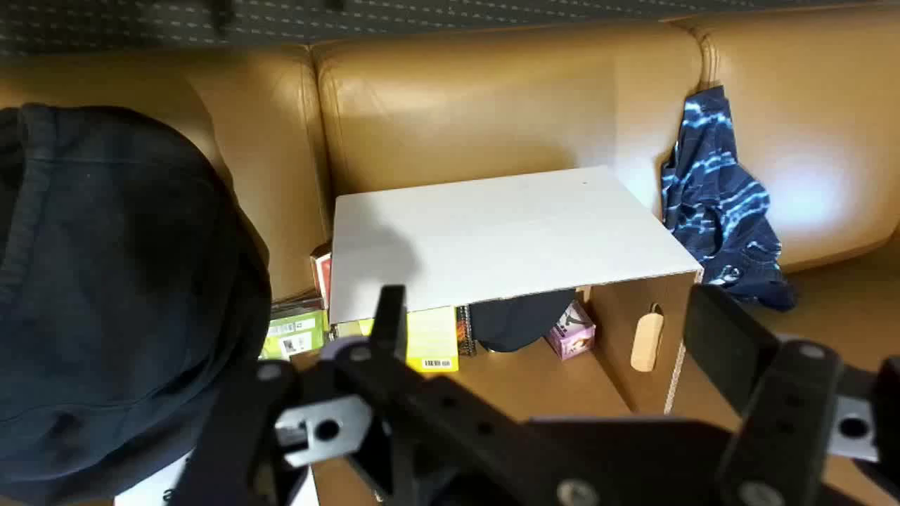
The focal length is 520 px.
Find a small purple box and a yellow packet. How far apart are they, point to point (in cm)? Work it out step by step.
Small purple box: pixel (573, 332), depth ≈ 82.4 cm
Yellow packet: pixel (432, 337), depth ≈ 76.2 cm
Gap across the image ≈ 22.2 cm
Depth gap = 82.4 - 76.2 = 6.2 cm
Distance = √(gap across the image² + depth gap²) = √(22.2² + 6.2²) = 23.0 cm
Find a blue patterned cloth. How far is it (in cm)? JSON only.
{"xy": [724, 204], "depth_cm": 88.0}
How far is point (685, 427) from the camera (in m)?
0.10
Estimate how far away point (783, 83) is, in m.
0.83
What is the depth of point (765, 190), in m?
0.87
